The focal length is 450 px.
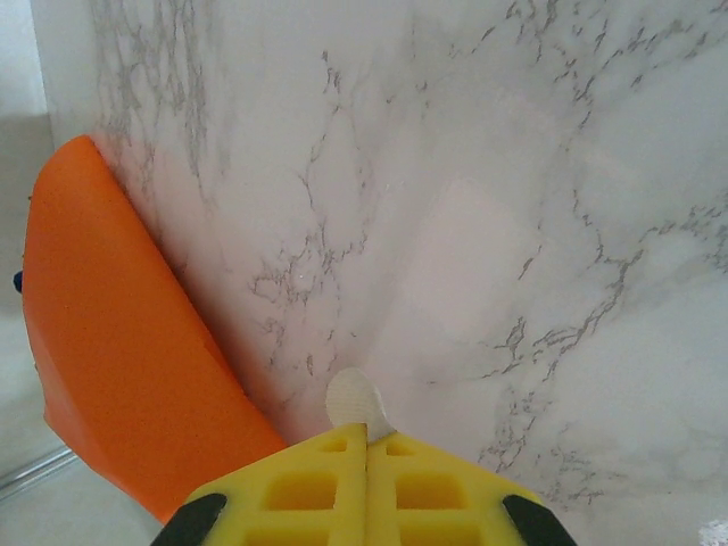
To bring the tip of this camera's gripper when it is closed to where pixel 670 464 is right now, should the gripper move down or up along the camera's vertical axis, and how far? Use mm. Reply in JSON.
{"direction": "down", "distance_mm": 20}

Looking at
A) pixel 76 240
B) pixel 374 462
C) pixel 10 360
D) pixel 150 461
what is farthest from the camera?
pixel 10 360

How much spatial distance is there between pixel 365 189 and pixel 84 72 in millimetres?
294

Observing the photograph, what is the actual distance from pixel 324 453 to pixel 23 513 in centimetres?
98.4

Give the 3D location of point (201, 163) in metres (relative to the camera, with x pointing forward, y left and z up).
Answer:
(0.263, 0.095, 0.067)

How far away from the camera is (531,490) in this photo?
0.17m

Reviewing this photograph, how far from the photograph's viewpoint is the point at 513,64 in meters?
0.12

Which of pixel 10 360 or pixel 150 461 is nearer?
pixel 150 461

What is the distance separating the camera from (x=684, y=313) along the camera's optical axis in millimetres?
116

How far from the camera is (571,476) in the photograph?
0.16 m

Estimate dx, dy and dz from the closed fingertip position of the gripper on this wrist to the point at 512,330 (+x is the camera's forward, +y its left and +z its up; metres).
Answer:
(0.061, -0.051, 0.017)

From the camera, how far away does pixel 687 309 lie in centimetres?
11.6

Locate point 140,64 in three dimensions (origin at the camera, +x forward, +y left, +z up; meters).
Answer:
(0.276, 0.139, 0.132)

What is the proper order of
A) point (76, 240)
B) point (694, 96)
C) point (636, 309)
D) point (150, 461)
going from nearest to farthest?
point (694, 96) → point (636, 309) → point (150, 461) → point (76, 240)

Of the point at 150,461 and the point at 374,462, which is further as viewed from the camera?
the point at 150,461

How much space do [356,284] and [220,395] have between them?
13.2 centimetres

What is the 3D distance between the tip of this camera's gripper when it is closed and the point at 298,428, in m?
0.21

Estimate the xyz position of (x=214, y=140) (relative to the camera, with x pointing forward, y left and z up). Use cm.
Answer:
(24.6, 8.2, 7.5)

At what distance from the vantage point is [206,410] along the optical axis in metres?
0.27

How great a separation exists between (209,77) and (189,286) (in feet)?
0.53

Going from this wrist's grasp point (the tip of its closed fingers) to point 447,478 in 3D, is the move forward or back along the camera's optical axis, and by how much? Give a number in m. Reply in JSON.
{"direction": "back", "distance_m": 0.023}

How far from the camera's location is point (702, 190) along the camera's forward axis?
10.5 centimetres

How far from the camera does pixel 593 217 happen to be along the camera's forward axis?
0.12 m

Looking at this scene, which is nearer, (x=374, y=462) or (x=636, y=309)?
(x=374, y=462)

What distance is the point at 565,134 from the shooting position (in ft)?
0.40

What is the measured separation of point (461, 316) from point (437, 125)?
0.07 meters

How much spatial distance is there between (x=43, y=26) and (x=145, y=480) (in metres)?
0.37
